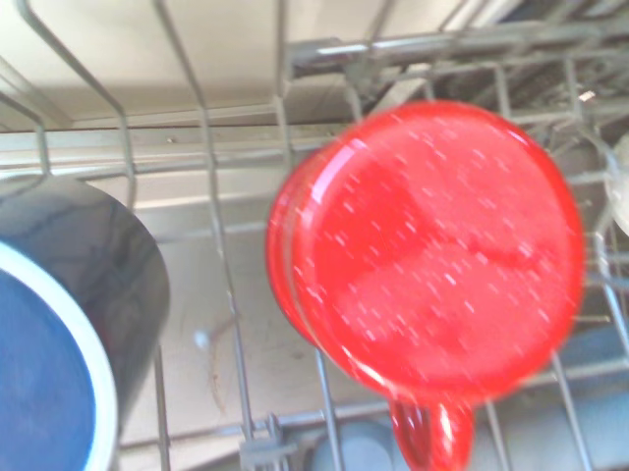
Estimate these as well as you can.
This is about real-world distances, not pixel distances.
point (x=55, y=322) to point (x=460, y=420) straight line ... 10.8 cm
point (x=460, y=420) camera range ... 16.4 cm
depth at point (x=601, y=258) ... 28.2 cm
